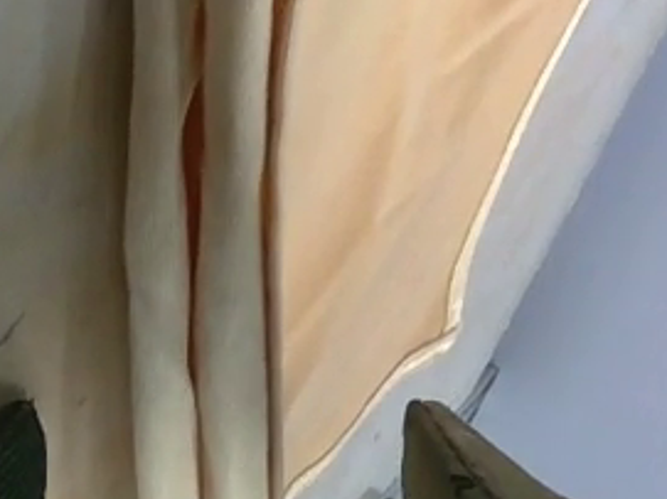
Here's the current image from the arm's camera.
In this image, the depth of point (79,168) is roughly 12.7 cm.
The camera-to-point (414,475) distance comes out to 13.7 cm.
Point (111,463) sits 18.7 cm from the camera.
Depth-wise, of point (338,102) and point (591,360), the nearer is point (338,102).
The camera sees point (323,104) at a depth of 18.1 cm.
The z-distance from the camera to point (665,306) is 74.7 cm.
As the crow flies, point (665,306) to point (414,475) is 64.6 cm.
